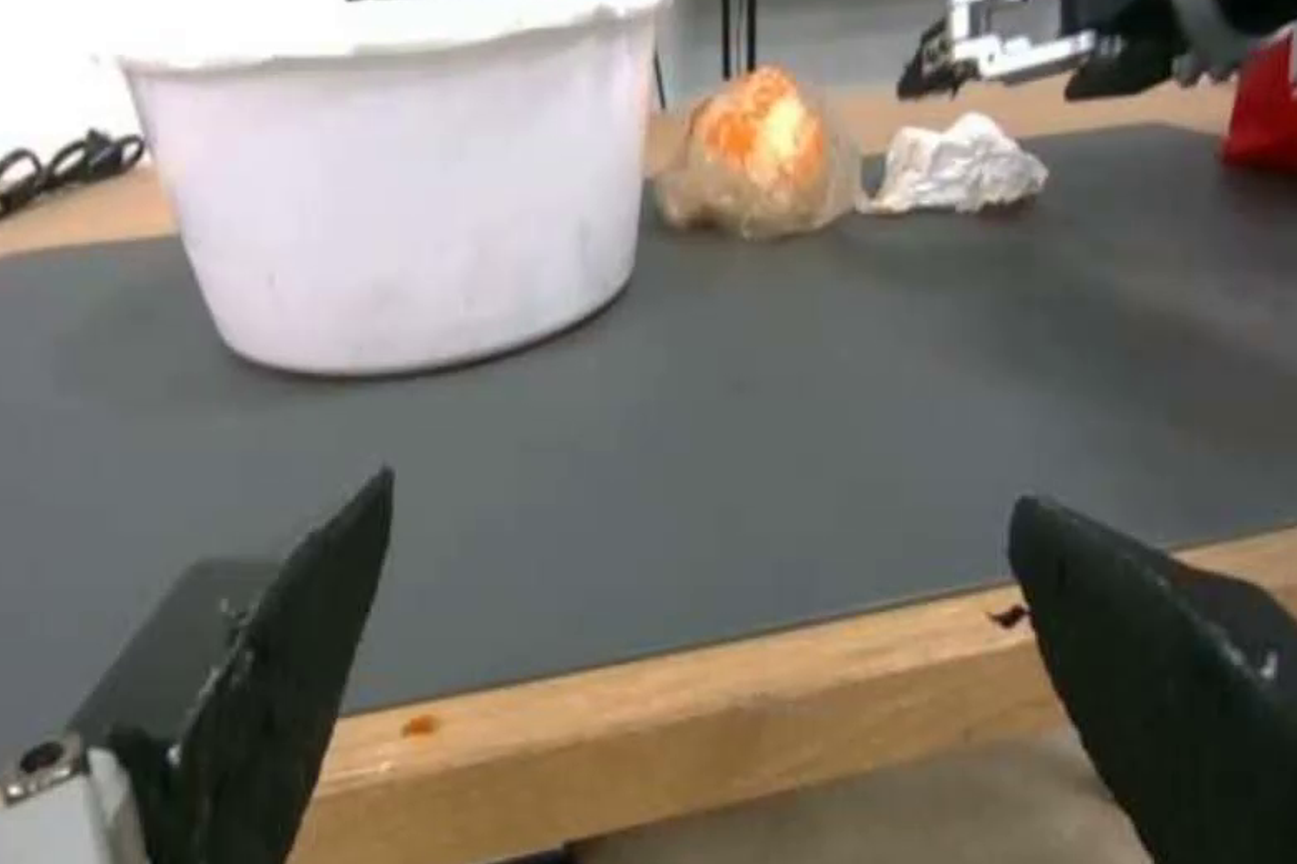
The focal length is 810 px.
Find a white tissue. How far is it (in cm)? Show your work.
Pixel: (966, 168)
Opposite edges: (887, 164), (1041, 160)
Apparent size = √((1041 - 887)² + (164 - 160)²) = 154 px
True size ≈ 7.7 cm
Distance from the camera = focal length · true size / apparent size = 810 · 7.7 / 154 = 40.5 cm
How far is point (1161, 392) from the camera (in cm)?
26.3
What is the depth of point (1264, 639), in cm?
8.7
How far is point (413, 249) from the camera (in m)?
0.28
